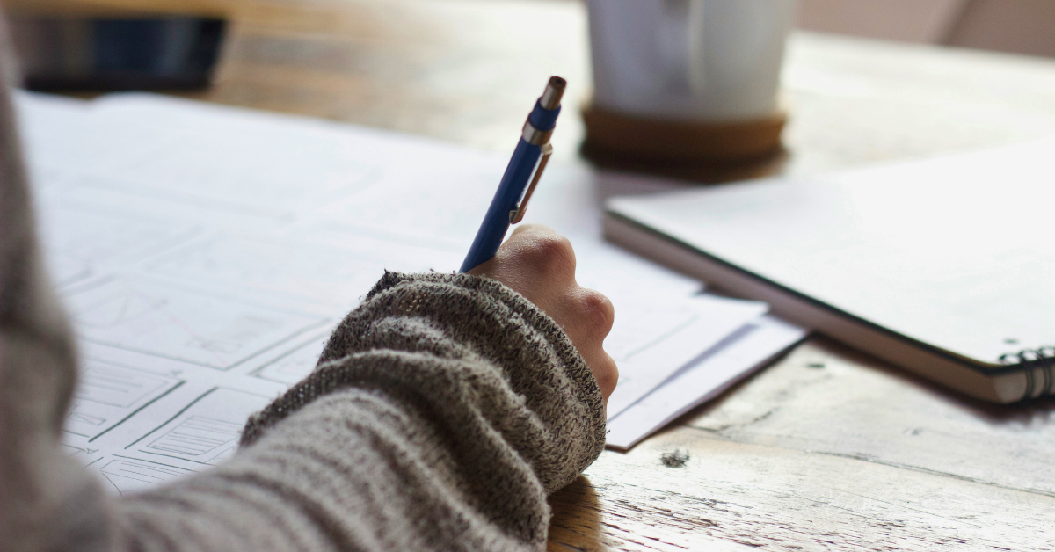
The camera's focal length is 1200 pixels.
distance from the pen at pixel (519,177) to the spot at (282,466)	16cm
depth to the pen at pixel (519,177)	47cm
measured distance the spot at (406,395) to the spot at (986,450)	24cm
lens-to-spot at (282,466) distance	38cm
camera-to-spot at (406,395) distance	41cm
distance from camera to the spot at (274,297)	60cm
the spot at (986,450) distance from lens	48cm
